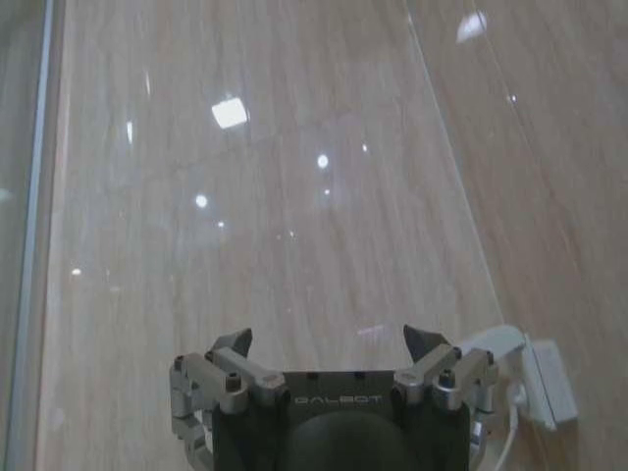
What's the camera depth reading for point column 347, row 285?
(A) 70.3 centimeters
(B) 40.2 centimeters
(C) 23.0 centimeters
Answer: A
What's the camera depth reading for point column 305, row 268?
(A) 72.6 centimeters
(B) 50.4 centimeters
Answer: A
What's the camera depth reading for point column 135, row 180?
(A) 83.6 centimeters
(B) 45.5 centimeters
Answer: A
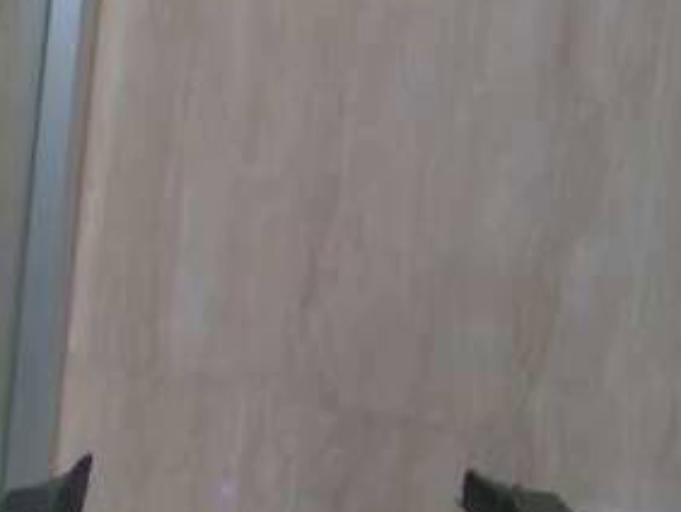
What's the camera depth reading for point column 667, row 73?
(A) 57.1 centimeters
(B) 32.8 centimeters
Answer: A
What's the camera depth reading for point column 307, row 138?
(A) 78.7 centimeters
(B) 54.3 centimeters
Answer: B
What's the camera depth reading for point column 208, row 397?
(A) 36.4 centimeters
(B) 53.4 centimeters
(C) 24.7 centimeters
Answer: B
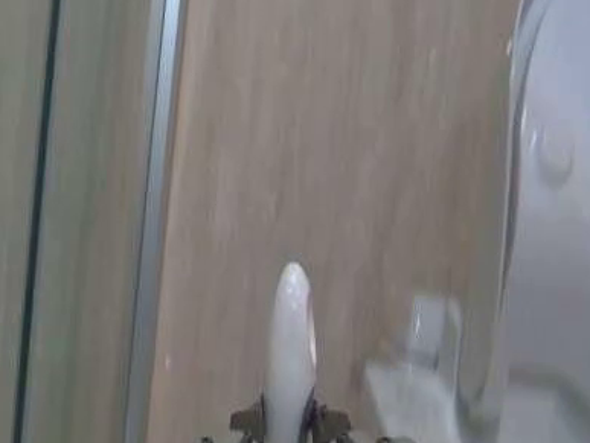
What's the camera depth reading for point column 377, row 236?
(A) 114.4 centimeters
(B) 80.0 centimeters
Answer: B
What's the camera depth reading for point column 173, row 268?
(A) 51.7 centimeters
(B) 77.9 centimeters
(C) 117.3 centimeters
Answer: B
What's the camera depth reading for point column 180, row 251?
(A) 53.5 centimeters
(B) 78.0 centimeters
Answer: B
